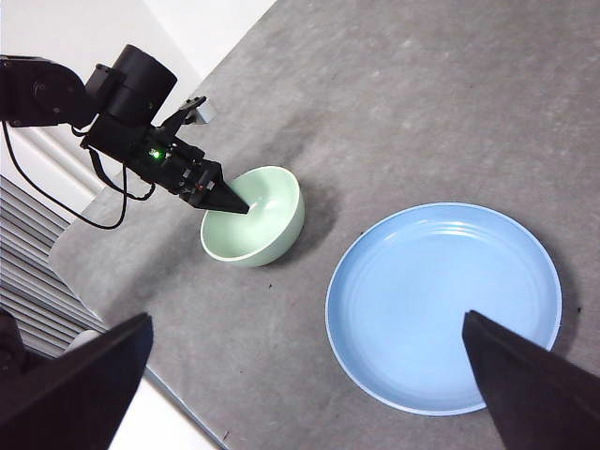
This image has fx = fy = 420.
<question>If the goal is to get the plate located at (445, 305) nearer the photo's vertical midline, should I tap its left or right side?</question>
<answer>Right.</answer>
<question>Would turning the camera left swing it away from or toward the plate located at (445, 305)?</question>
<answer>Away from.</answer>
